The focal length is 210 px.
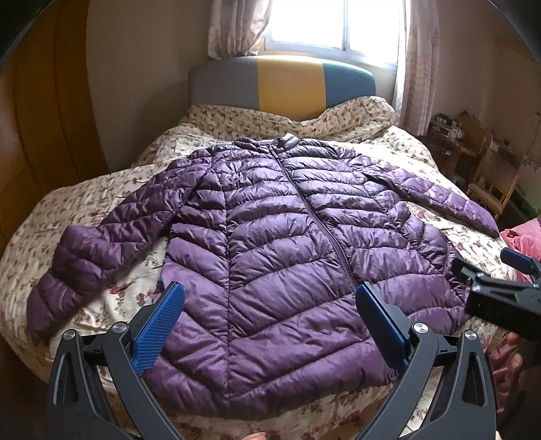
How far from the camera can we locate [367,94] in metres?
1.024

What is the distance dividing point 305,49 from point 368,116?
0.667 metres

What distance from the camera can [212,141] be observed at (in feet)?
2.717

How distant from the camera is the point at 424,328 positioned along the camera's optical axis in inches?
2.38

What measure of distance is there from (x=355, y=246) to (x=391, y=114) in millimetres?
1198

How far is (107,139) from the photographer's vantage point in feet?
3.934

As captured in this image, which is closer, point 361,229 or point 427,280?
point 427,280

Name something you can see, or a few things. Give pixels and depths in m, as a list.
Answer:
- purple puffy jacket (271, 244): 0.269 m

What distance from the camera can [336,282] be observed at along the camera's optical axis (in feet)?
0.735

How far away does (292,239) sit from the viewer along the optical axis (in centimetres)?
28.1

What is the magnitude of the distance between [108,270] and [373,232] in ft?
1.317

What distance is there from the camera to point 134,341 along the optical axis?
61 millimetres

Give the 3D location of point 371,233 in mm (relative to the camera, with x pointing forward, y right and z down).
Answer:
(299, 157, 10)

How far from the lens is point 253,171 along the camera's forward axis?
0.410 metres

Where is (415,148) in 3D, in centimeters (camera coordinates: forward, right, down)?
(82.6, 73.9, -40.1)

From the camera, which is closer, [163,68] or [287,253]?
[287,253]

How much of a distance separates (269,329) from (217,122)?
3.519 feet

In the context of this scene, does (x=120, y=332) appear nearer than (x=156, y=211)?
Yes
